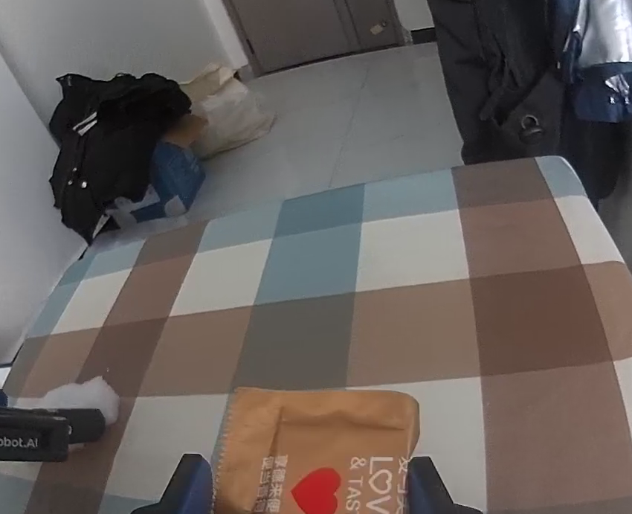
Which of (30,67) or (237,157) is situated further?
(237,157)

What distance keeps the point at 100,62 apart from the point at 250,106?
0.583 meters

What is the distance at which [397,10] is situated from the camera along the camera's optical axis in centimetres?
209.3

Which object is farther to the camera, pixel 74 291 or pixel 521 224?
pixel 74 291

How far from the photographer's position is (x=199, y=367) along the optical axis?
25.0 centimetres

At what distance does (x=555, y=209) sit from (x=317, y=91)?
5.887ft

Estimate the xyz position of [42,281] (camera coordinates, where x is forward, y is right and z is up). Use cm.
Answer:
(112.4, -76.2, -3.7)

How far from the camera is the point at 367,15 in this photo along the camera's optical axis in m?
2.144

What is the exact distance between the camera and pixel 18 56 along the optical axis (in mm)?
1076

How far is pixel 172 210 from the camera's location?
1.378m

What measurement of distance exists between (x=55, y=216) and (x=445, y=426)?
131.3 cm

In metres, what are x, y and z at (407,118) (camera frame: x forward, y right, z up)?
(1.436, 0.295, 0.460)

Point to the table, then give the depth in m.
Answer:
(557, 314), 0.200 m

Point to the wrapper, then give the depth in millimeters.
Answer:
(320,493), 103 millimeters

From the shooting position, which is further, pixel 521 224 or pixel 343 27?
pixel 343 27

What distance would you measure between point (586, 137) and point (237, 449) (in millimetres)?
381

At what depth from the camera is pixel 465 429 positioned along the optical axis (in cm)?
17.3

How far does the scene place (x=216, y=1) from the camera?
2.166 meters

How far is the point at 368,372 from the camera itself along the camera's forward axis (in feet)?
0.696
